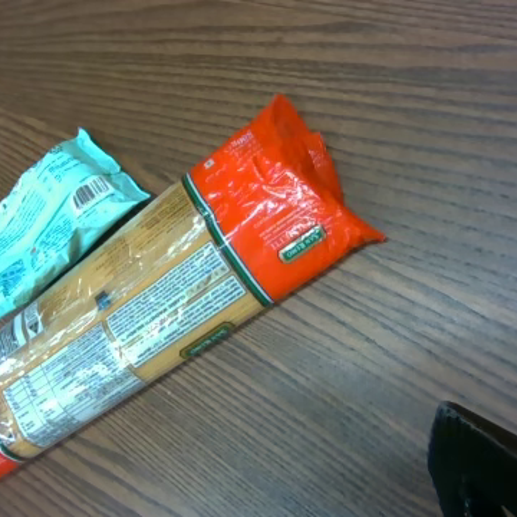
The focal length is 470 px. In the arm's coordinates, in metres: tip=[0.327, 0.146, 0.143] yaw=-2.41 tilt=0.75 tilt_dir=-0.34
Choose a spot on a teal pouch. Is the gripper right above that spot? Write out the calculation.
Teal pouch: pixel (72, 196)
Going straight down, the gripper lands at: (328, 387)
Error right in the picture ≈ -0.148 m
Error up in the picture ≈ 0.113 m
Picture right, in the arm's axes = (cos(yaw), sin(yaw)) = (cos(-2.41), sin(-2.41)) = (-0.744, -0.668)
Picture up, in the arm's axes = (-sin(yaw), cos(yaw)) = (0.668, -0.744)
Move = error right · picture right + error up · picture up = -0.148 · (-0.744, -0.668) + 0.113 · (0.668, -0.744) = (0.186, 0.015) m
Target = tip + move = (0.327, 0.146) + (0.186, 0.015) = (0.513, 0.161) m
Length of the move = √(0.186² + 0.015²) = 0.187 m
Lined up (within 0.02 m)? 0.187 ≥ 0.02, so no
